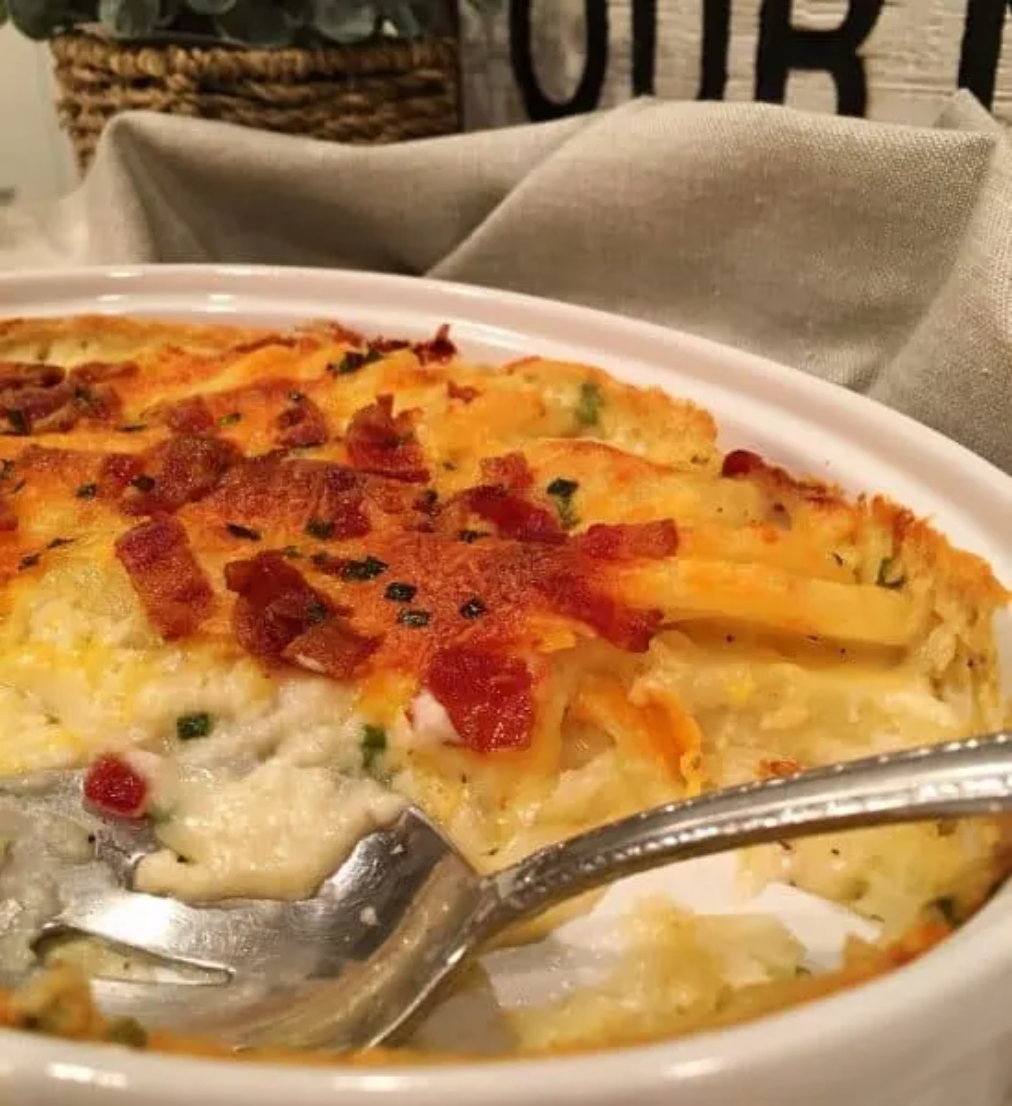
How long is the woven wicker basket seen at column 264, row 89, measured along its longest visible side? Answer in inches. Number only. 6.5
